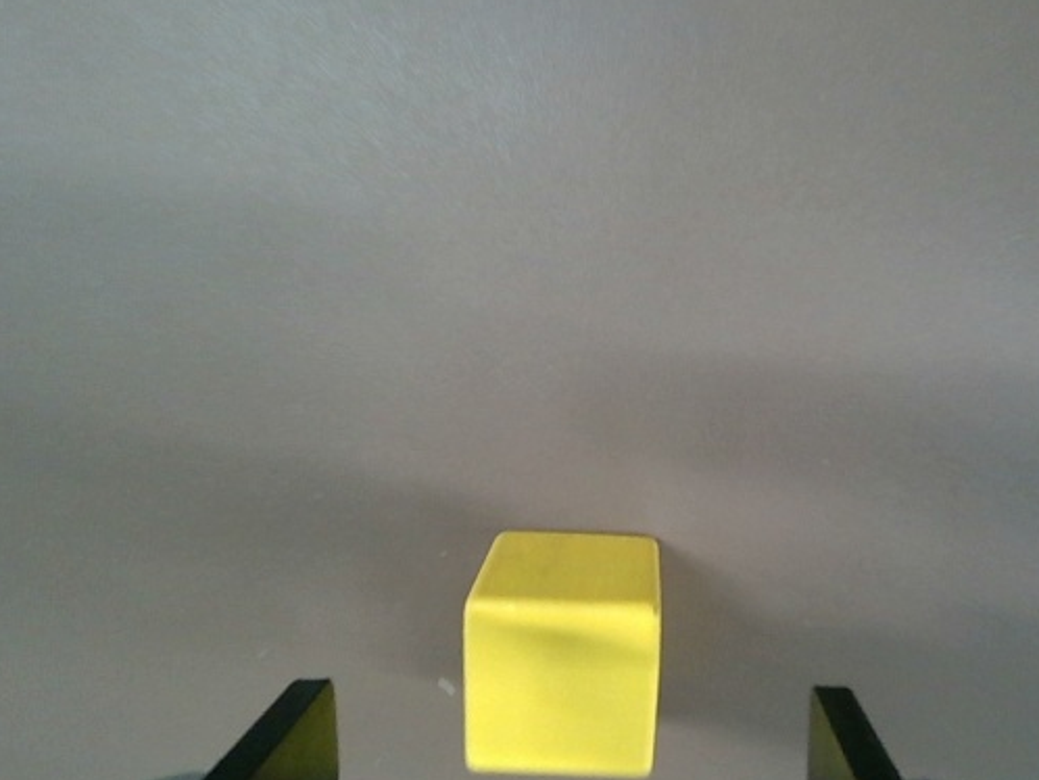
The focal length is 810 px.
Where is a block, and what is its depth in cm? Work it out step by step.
Position in the image: (560, 605)
Edges: (557, 772), (565, 534)
Size in the image = sqrt((565 - 557)^2 + (772 - 534)^2) = 238 px
Real size: about 6.5 cm
Depth = focal length * real size / size in the image = 810 * 6.5 / 238 = 22.1 cm
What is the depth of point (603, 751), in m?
0.213
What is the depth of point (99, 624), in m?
0.260
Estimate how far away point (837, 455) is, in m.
0.239
